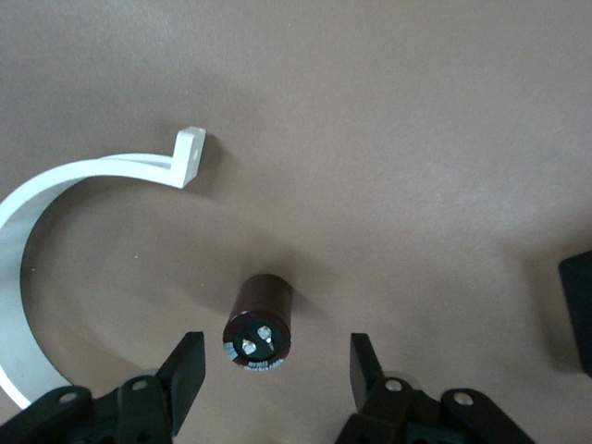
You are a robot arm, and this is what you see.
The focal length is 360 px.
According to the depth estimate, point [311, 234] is 7 inches from the camera.
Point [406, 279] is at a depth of 8 inches.
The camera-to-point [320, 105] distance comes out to 7 inches.
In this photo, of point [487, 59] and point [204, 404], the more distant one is point [204, 404].
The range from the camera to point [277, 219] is 7 inches.
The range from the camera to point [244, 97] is 7 inches.
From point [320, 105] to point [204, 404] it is 7 inches.
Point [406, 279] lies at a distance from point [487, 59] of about 5 inches.
